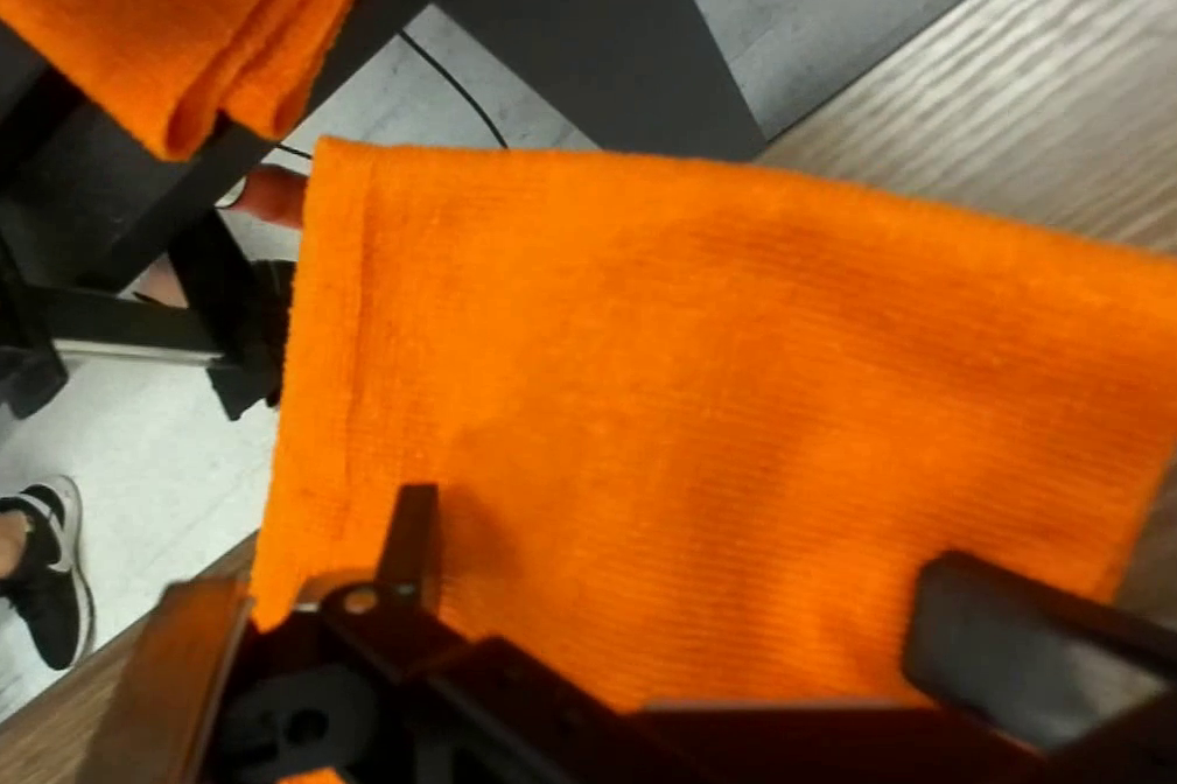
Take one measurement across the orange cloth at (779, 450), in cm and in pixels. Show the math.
Physical span ≈ 14.6 cm
Endpoints: (284, 380), (1146, 503)
Apparent span = √((1146 − 284)² + (503 − 380)²) = 871 px
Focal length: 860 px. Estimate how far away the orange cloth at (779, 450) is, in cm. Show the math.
Depth = focal length × physical span ÷ apparent span = 860 × 14.6 ÷ 871 = 14.4 cm
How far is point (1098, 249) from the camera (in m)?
0.124
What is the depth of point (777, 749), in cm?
9.1
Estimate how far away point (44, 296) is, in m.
0.198
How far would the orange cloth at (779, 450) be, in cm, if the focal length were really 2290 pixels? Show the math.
Depth = focal length × physical span ÷ apparent span = 2290 × 14.6 ÷ 871 = 38.4 cm
